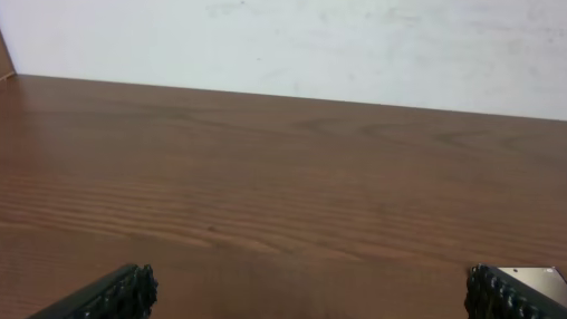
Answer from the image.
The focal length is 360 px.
The surface at (x=38, y=230) sits 336 mm from the camera.
The surface at (x=457, y=262) sits 310 mm from the camera.
The surface at (x=201, y=10) sits 557 mm from the camera.
The surface at (x=540, y=175) sits 433 mm from the camera.
